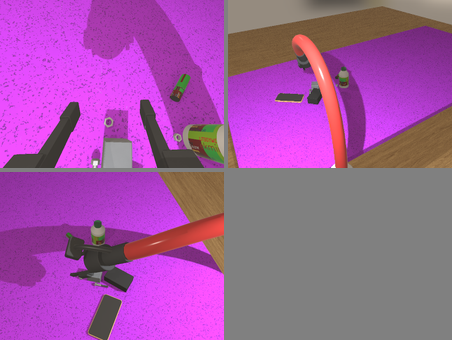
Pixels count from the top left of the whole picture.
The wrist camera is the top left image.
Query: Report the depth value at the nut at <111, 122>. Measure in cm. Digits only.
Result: 21.1
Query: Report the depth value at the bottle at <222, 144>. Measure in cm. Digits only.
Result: 15.1
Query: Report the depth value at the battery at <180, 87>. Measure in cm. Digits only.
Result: 23.9
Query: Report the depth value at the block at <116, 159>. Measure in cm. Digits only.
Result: 16.3
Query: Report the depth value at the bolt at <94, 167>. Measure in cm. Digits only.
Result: 18.5
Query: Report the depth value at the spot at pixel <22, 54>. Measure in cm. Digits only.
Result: 24.3
